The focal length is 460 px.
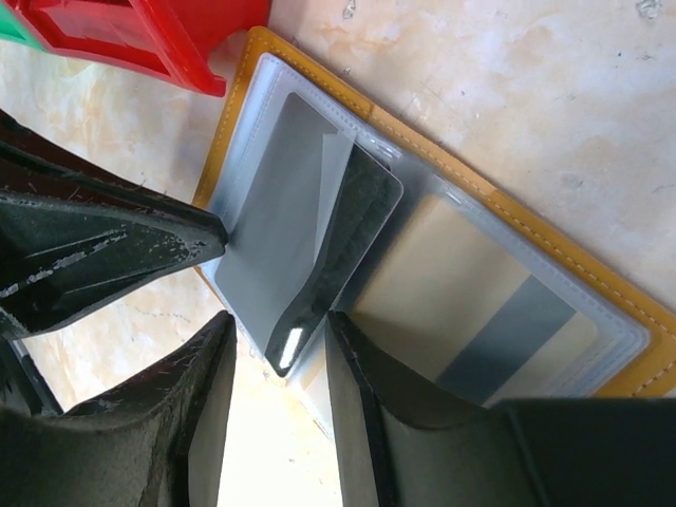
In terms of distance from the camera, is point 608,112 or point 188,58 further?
point 188,58

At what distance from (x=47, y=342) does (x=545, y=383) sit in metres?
0.338

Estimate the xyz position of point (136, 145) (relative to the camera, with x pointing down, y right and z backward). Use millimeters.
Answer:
(-55, -102, -223)

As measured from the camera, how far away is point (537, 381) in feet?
0.395

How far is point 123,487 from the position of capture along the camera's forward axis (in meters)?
0.051

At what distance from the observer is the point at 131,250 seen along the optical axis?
0.160 metres

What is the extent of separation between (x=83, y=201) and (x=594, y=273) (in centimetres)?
14.7

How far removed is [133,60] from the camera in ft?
0.527

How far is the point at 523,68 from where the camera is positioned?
0.120 metres

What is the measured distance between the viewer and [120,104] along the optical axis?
0.228 m

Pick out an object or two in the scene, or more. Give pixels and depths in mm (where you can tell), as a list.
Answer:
- black band (356,224)
- card holder (586,277): 116 mm

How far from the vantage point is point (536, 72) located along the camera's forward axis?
11.8 centimetres

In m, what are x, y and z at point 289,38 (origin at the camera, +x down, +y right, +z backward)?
(-0.076, -0.017, -0.161)

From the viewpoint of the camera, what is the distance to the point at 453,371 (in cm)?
13.2

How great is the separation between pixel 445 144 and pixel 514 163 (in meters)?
0.020

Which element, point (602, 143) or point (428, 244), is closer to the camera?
point (602, 143)

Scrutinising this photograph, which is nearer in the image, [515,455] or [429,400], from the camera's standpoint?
[515,455]
